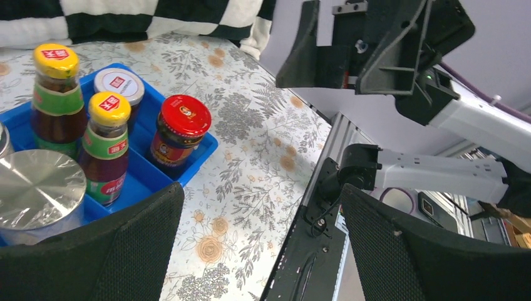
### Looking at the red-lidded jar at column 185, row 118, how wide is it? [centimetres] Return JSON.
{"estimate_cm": 5.7}

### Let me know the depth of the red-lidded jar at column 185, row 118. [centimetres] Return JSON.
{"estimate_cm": 34.1}

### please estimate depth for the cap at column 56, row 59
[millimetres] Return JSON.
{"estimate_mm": 236}

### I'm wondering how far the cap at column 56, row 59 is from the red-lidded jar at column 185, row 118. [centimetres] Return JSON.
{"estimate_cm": 14.0}

